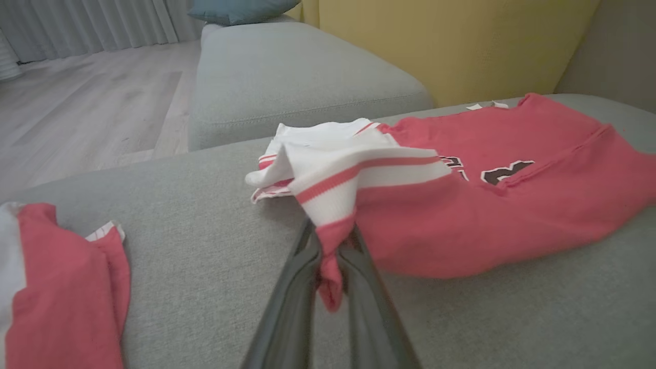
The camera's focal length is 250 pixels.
Q: The point at 504,39 vs the point at 195,239: is the first one farther from the camera?
A: Yes
Q: When you look at this photo, can you tell me which of the two, the point at 219,47 or the yellow back cushion near 451,45, is positioned farther away from the camera that took it?
A: Between the point at 219,47 and the yellow back cushion near 451,45, the greater distance from the camera belongs to the point at 219,47.
Q: For my depth test, please say which of the point at 390,279 and the garment near 460,230 is the farther object.
A: Between the garment near 460,230 and the point at 390,279, the one that lies farther from the camera is the point at 390,279.
Q: Depth to the point at 597,277, please.
A: Looking through the camera, the point at 597,277 is about 6.4 in away.
Q: How far away from the viewer does the point at 457,289 sit?
A: Looking through the camera, the point at 457,289 is about 6.3 in away.
